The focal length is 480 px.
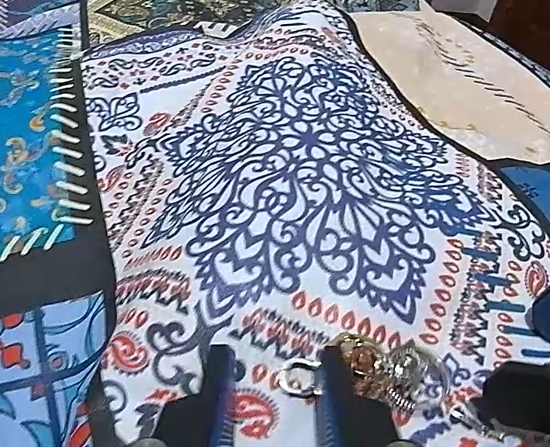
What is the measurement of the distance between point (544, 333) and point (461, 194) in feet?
0.201

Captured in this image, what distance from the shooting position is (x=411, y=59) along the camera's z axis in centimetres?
27.7

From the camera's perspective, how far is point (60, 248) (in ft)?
0.585

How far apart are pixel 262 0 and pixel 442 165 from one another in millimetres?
312

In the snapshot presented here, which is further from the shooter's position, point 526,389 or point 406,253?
point 406,253

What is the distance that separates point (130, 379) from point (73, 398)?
0.118ft

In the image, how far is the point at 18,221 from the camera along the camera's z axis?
18.5 centimetres

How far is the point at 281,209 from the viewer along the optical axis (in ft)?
0.488

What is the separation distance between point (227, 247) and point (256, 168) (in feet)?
0.114

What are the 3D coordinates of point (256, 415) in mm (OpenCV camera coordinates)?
(-5, 47, 110)

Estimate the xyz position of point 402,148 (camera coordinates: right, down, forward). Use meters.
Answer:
(0.053, -0.032, 0.194)

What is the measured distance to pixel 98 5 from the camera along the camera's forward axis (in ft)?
1.195

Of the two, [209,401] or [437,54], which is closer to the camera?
[209,401]

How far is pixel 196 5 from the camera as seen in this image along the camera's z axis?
38.0 cm

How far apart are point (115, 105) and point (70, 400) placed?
15.8cm

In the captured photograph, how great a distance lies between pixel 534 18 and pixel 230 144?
6.643ft

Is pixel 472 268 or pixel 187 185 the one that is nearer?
pixel 472 268

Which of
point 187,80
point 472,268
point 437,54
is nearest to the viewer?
point 472,268

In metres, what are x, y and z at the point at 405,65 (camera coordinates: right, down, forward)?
(0.077, -0.095, 0.267)

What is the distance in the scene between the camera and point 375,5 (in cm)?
53.5

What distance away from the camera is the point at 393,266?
0.142m

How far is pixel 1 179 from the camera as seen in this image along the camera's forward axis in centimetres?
19.4

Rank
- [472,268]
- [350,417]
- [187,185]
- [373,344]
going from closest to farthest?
1. [350,417]
2. [373,344]
3. [472,268]
4. [187,185]
